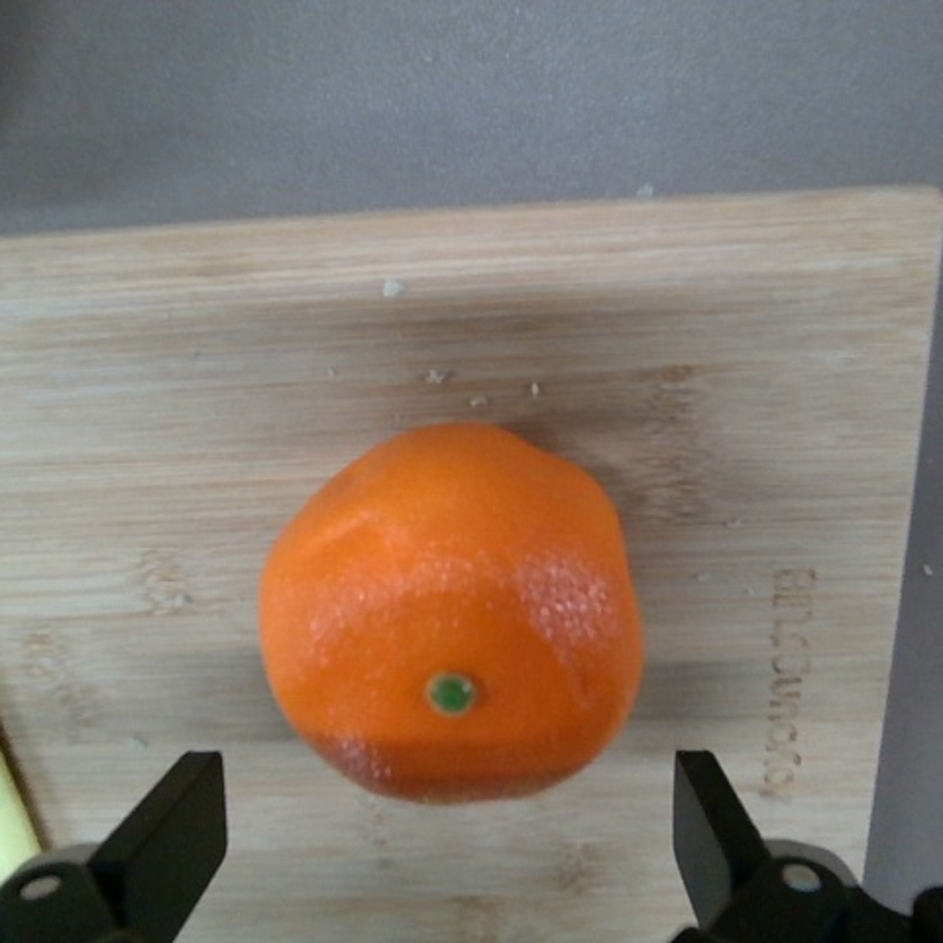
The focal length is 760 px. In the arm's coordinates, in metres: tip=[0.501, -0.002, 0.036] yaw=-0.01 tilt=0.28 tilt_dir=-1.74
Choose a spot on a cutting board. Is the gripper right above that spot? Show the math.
Cutting board: at (128, 401)
Spot straight below the gripper: (463, 684)
Error right in the image ≈ -0.073 m
Error up in the image ≈ 0.074 m
Image right, in the arm's axes = (cos(yaw), sin(yaw)) = (cos(-0.01), sin(-0.01)) = (1.000, -0.010)
Image up, in the arm's axes = (-sin(yaw), cos(yaw)) = (0.010, 1.000)
Move = error right · image right + error up · image up = -0.073 · (1.000, -0.010) + 0.074 · (0.010, 1.000) = (-0.072, 0.075) m
Target = tip + move = (0.501, -0.002) + (-0.072, 0.075) = (0.429, 0.073) m
Length of the move = √((-0.072)² + 0.075²) = 0.104 m
Lined up (within 0.02 m)? 0.104 ≥ 0.02, so no
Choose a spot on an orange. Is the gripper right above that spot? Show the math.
Orange: at (450, 627)
Spot straight below the gripper: (463, 684)
Error right in the image ≈ 0.004 m
Error up in the image ≈ 0.051 m
Image right, in the arm's axes = (cos(yaw), sin(yaw)) = (cos(-0.01), sin(-0.01)) = (1.000, -0.010)
Image up, in the arm's axes = (-sin(yaw), cos(yaw)) = (0.010, 1.000)
Move = error right · image right + error up · image up = 0.004 · (1.000, -0.010) + 0.051 · (0.010, 1.000) = (0.005, 0.051) m
Target = tip + move = (0.501, -0.002) + (0.005, 0.051) = (0.506, 0.049) m
Length of the move = √(0.005² + 0.051²) = 0.051 m
Lined up (within 0.02 m)? 0.051 ≥ 0.02, so no
